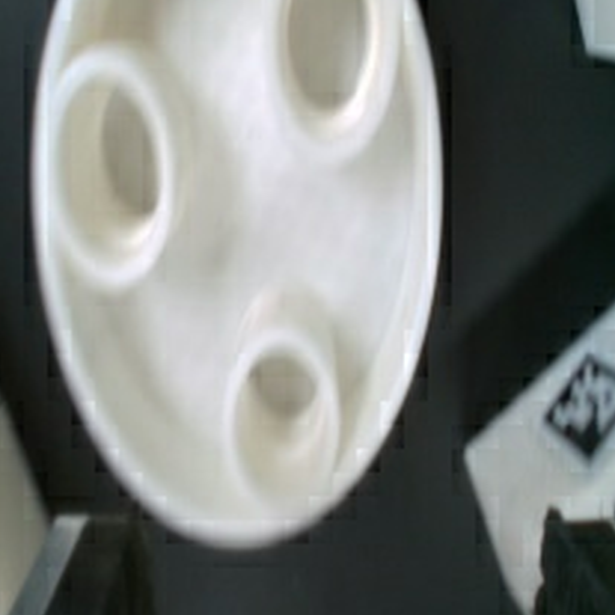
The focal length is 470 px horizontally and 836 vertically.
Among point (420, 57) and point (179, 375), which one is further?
point (179, 375)

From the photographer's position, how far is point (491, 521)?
6.33 inches

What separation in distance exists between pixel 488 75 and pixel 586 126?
1.28 inches

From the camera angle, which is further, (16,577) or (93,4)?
(16,577)

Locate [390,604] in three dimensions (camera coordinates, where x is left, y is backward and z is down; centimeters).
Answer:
(-3.1, -17.6, 6.3)

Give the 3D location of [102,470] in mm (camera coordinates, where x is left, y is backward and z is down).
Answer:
(71, -165, 32)

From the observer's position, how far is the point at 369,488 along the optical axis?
0.17 m

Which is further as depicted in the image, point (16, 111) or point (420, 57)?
point (16, 111)

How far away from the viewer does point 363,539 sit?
6.72 inches

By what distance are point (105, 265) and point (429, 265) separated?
84 mm

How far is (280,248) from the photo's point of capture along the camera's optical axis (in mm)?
143

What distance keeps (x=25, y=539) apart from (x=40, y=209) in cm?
7.2

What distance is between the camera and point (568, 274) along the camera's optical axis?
15.2cm

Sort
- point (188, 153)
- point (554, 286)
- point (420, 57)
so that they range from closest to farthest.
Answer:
point (420, 57), point (188, 153), point (554, 286)

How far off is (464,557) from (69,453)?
0.14m

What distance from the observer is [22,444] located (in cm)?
16.2

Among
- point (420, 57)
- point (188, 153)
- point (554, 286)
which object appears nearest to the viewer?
point (420, 57)

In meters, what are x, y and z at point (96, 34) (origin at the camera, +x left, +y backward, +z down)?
(0.056, -0.125, -0.041)

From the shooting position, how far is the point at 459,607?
17.6 centimetres

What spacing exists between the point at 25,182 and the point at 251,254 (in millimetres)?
71

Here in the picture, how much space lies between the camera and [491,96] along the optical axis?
0.465 feet

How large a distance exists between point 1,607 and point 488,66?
174 mm

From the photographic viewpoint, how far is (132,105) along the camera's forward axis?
0.14 metres
